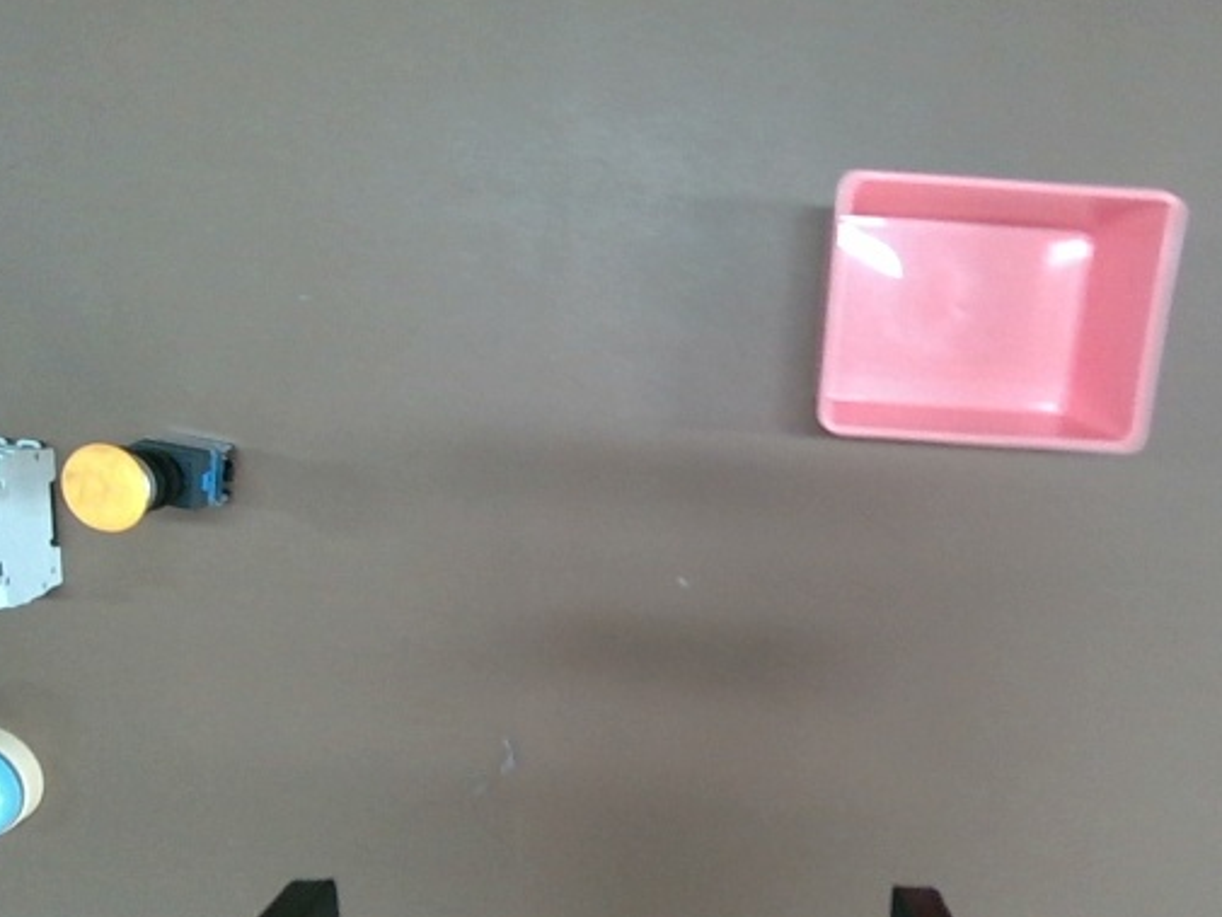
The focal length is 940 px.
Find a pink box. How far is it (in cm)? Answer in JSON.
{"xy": [1000, 306], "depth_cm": 46.8}
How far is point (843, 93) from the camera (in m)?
0.445
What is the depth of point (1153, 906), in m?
0.558
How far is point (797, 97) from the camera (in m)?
0.445
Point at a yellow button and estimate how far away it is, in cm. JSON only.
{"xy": [107, 482], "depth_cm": 40.9}
